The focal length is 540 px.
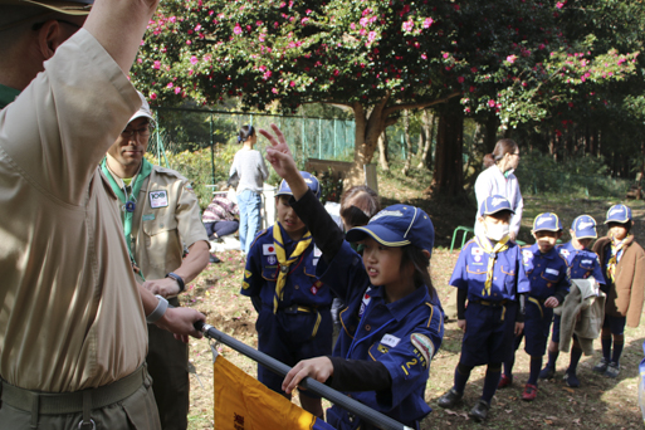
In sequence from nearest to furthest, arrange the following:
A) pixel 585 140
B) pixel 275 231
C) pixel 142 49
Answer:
pixel 275 231 → pixel 142 49 → pixel 585 140

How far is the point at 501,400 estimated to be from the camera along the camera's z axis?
549 cm

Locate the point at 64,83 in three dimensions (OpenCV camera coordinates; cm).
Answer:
(-50, -26, 105)

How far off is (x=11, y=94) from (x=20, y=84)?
4 cm

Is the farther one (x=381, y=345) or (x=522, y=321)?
(x=522, y=321)

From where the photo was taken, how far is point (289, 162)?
8.29ft

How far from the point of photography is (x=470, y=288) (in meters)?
4.97

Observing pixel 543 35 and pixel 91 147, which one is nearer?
pixel 91 147

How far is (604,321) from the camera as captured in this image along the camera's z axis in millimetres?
6304

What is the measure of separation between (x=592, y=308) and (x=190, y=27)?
8.01 metres

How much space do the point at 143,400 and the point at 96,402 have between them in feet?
0.61

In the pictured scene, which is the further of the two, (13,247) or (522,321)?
(522,321)

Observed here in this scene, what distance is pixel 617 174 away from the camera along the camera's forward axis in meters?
39.5

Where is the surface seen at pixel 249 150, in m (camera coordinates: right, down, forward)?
(-1.24, -1.10, 9.18)

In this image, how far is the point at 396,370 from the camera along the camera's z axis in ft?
6.90

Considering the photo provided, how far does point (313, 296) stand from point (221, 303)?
3827 mm

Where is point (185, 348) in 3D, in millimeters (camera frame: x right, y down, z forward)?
(-802, 783, 3151)

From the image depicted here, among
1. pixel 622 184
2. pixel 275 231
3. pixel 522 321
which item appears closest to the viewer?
pixel 275 231

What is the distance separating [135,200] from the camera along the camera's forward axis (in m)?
3.13

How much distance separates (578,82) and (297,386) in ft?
30.7

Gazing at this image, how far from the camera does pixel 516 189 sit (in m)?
6.75

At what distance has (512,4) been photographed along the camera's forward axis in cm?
1050

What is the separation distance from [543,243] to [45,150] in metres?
5.39
